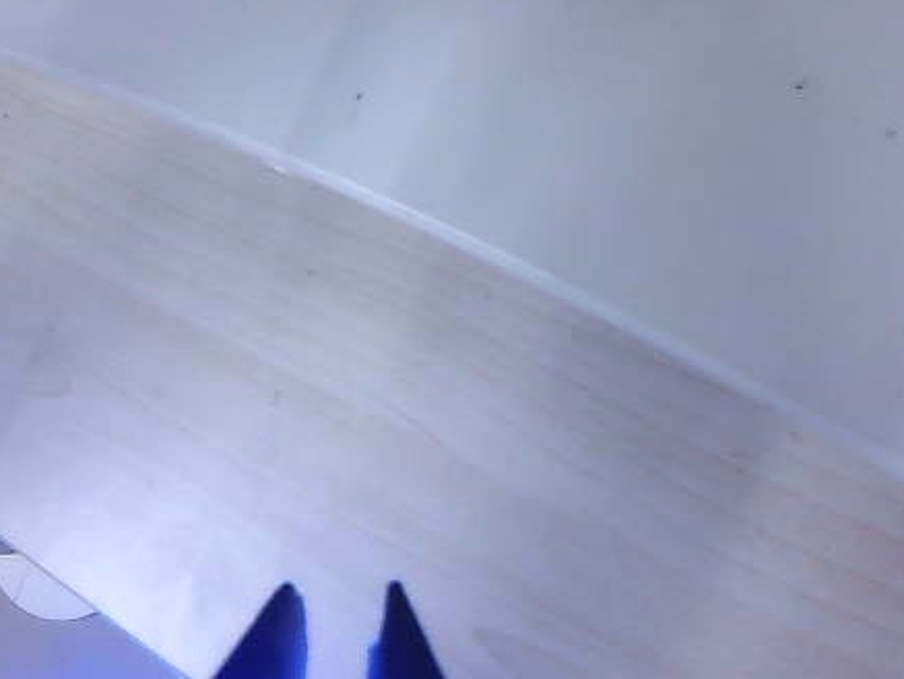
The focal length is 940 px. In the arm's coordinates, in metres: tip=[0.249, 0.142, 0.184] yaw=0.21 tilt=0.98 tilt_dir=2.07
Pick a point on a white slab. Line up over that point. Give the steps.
White slab: at (589, 89)
Going straight down, the gripper lands at: (661, 600)
Gap right in the picture: about 0.003 m
Gap up in the picture: about 0.114 m
Picture right, in the arm's axes = (cos(yaw), sin(yaw)) = (cos(0.21), sin(0.21)) = (0.978, 0.208)
Picture up, in the arm's axes = (-sin(yaw), cos(yaw)) = (-0.208, 0.978)
Move = gap right * picture right + gap up * picture up = 0.003 * (0.978, 0.208) + 0.114 * (-0.208, 0.978) = (-0.021, 0.112) m
Goal = tip + move = (0.249, 0.142) + (-0.021, 0.112) = (0.228, 0.254) m
Distance to move = sqrt((-0.021)^2 + 0.112^2) = 0.114 m
Lined up before moving (within 0.02 m)? 0.114 >= 0.02, so no
